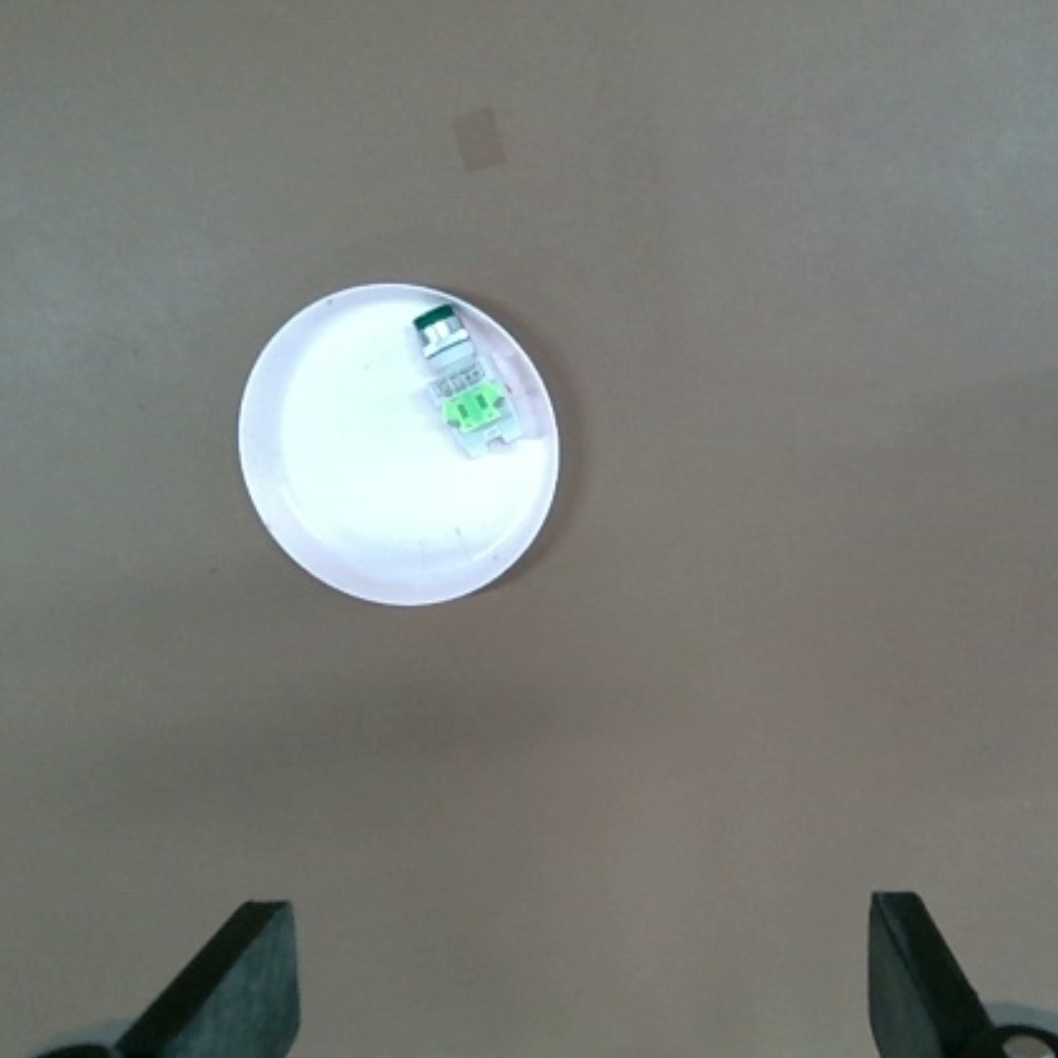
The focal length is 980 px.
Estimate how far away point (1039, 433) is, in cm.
56.2
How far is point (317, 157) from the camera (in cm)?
53.8
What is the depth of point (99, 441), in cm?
57.7
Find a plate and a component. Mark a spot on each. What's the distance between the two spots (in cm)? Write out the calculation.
Plate: at (380, 476), depth ≈ 57.6 cm
Component: at (463, 388), depth ≈ 53.4 cm
Difference in the image plane ≈ 7.3 cm
Depth difference = 57.6 − 53.4 = 4.2 cm
Total distance = √(difference in the image plane² + depth difference²) = √(7.3² + 4.2²) = 8.4 cm
